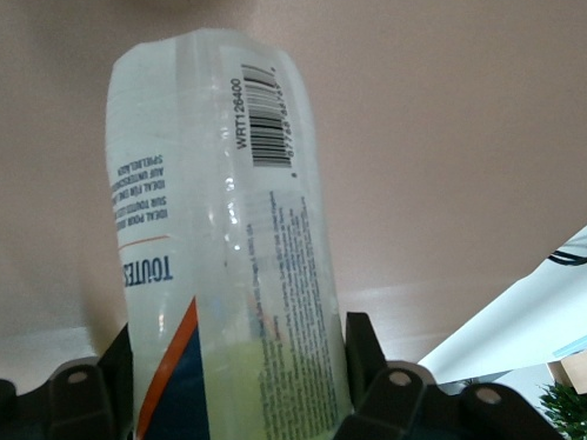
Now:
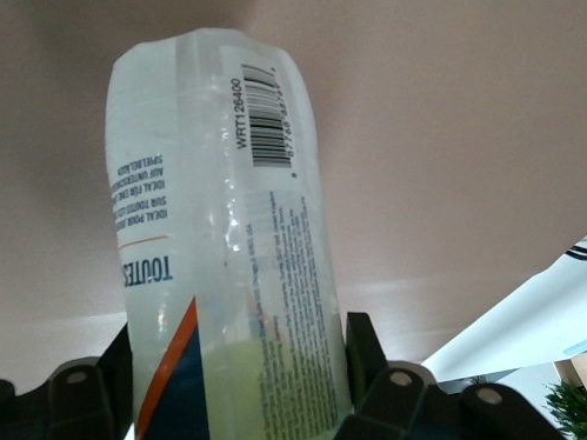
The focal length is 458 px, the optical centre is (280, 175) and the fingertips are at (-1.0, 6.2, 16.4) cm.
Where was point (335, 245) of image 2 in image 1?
[334, 246]
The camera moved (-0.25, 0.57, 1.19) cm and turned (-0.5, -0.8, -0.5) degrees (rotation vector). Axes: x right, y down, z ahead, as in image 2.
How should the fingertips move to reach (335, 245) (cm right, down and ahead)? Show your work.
In image 1: (334, 246)
Lens distortion: small
Without the rotation = (334, 246) rotated by (0.5, 0.8, 0.5) degrees = (340, 243)
Parallax in x = 340 - 335 = 5 px, too small to triangulate
Depth by eye: about 41.5 cm
Right of the camera = (x - centre x) * depth / focal length = (335 - 280) * 41.5 / 458 = 5.0 cm
Down from the camera = (y - centre y) * depth / focal length = (245 - 175) * 41.5 / 458 = 6.3 cm
From the fingertips = (right, down, depth) - fingertips = (5.0, 6.3, 41.5) - (-1.0, 6.2, 16.4) = (6.0, 0.1, 25.1) cm
Would the fingertips close on that exact spot? no
